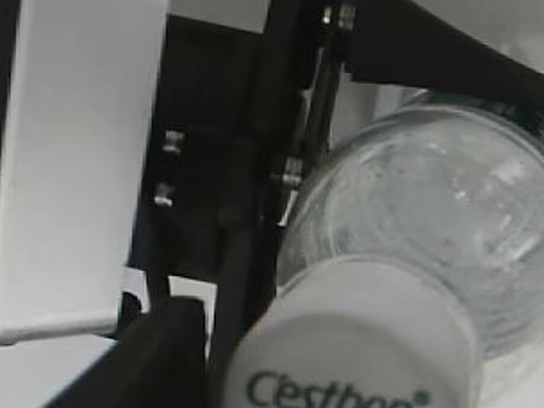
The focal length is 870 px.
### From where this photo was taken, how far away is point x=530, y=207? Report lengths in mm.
That's 155 mm.

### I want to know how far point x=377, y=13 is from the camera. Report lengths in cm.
Roughly 19.5 cm from the viewpoint.

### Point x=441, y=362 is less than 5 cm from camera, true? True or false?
False

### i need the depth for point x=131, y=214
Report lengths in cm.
About 14.2 cm.

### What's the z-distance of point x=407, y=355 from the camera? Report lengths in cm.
Around 9.5 cm.

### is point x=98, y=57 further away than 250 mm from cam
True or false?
False

